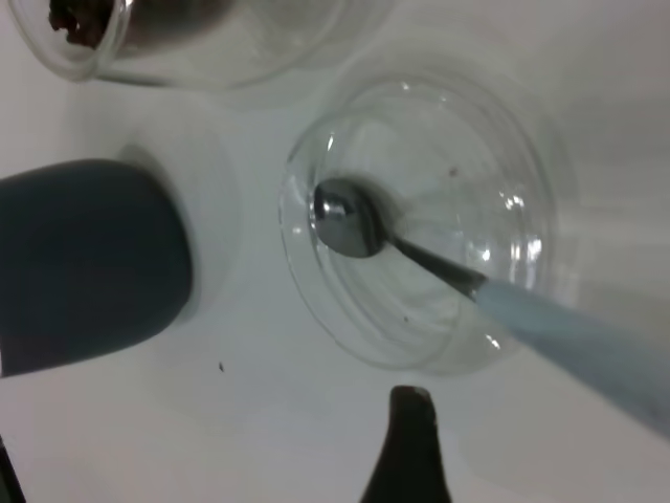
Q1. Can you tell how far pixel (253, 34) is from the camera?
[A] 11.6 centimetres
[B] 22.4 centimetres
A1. [B] 22.4 centimetres

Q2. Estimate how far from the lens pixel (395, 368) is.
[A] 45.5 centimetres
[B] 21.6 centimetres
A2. [B] 21.6 centimetres

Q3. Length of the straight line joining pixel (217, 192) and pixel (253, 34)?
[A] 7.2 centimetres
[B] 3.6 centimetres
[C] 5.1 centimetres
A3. [A] 7.2 centimetres

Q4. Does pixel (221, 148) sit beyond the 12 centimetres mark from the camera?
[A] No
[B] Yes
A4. [B] Yes

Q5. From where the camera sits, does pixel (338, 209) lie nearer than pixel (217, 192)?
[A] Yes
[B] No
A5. [A] Yes

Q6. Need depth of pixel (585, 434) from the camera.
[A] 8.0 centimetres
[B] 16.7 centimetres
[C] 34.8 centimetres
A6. [B] 16.7 centimetres

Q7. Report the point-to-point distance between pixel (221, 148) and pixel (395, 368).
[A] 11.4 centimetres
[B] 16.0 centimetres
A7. [A] 11.4 centimetres

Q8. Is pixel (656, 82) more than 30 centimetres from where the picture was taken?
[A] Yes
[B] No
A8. [B] No

